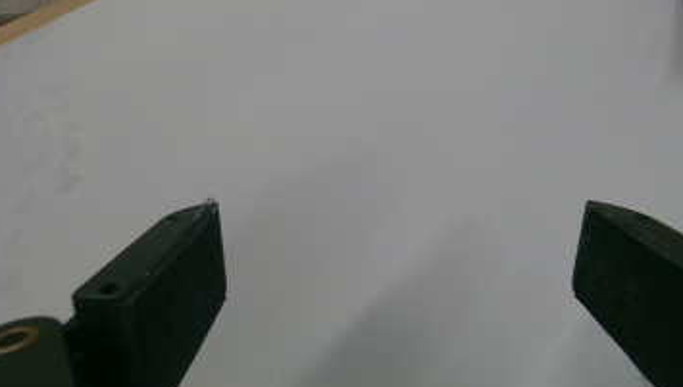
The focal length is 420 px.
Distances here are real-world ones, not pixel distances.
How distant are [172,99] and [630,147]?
0.237 metres

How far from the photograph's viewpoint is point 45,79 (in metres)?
0.280

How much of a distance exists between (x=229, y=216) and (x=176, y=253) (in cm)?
11.4

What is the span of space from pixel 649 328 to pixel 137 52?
0.308 metres

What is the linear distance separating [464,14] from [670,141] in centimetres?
13.5

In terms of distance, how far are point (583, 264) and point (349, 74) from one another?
173 mm

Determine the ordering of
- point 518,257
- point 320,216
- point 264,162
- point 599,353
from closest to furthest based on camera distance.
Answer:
1. point 599,353
2. point 518,257
3. point 320,216
4. point 264,162

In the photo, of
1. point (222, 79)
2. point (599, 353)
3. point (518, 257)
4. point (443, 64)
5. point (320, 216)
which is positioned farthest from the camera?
point (222, 79)

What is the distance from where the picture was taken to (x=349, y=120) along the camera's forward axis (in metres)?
0.213

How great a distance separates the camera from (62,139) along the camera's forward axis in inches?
9.46

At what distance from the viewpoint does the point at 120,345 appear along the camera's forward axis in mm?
63

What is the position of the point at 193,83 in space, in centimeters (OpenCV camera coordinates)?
(-8.8, -6.6, 25.3)

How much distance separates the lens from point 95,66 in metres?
0.281

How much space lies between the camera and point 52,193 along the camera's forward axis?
0.215 meters

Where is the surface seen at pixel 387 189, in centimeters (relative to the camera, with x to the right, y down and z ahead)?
(2.0, -0.2, 18.3)

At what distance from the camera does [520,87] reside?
20.8 cm

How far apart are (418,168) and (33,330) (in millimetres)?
152

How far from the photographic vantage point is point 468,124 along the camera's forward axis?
19.9 cm

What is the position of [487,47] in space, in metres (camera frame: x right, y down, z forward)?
(0.082, -0.081, 0.230)

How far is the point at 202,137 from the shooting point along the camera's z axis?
0.223 meters

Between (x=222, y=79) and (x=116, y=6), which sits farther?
(x=116, y=6)

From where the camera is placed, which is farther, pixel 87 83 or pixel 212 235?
pixel 87 83

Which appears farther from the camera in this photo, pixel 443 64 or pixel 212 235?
pixel 443 64
